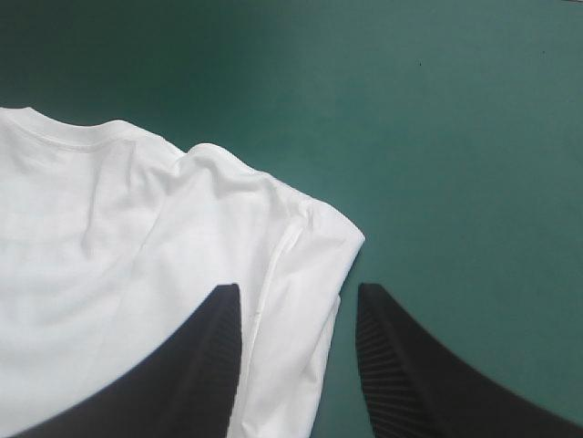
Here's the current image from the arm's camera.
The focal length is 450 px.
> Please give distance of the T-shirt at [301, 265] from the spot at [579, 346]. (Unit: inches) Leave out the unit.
8.4
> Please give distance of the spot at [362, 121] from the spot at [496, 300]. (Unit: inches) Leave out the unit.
8.3
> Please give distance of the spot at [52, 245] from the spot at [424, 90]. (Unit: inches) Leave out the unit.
15.3
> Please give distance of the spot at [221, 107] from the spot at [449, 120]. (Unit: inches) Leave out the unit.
9.3
